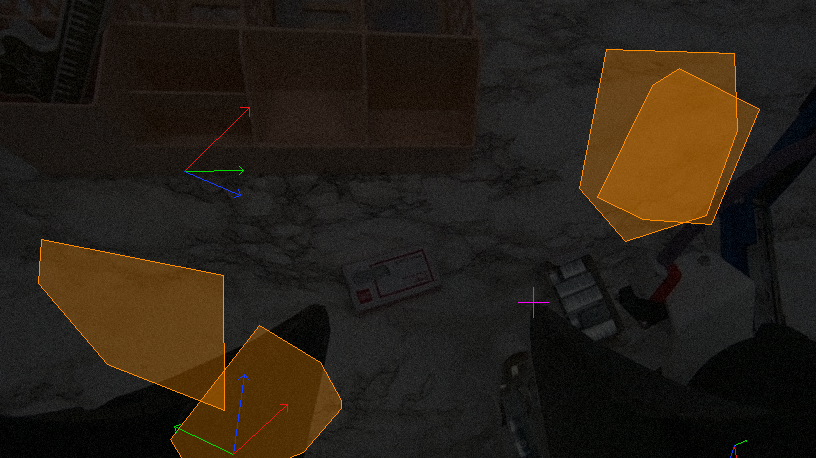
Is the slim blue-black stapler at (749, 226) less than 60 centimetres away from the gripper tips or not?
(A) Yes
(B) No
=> A
